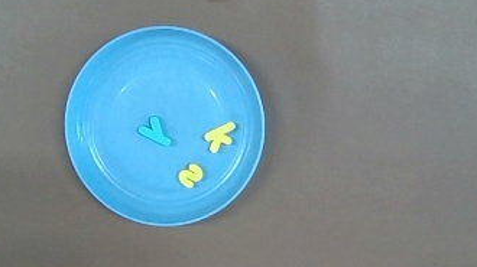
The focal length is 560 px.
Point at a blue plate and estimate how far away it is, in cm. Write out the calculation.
Pixel: (164, 107)
Opposite edges: (93, 55), (235, 197)
Size in pixels = √((235 - 93)² + (197 - 55)²) = 201 px
Physical size ≈ 19.8 cm
Depth = focal length × physical size / size in pixels = 560 × 19.8 / 201 = 55.2 cm
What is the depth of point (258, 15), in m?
0.558
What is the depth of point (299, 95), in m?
0.571
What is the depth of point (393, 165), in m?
0.582
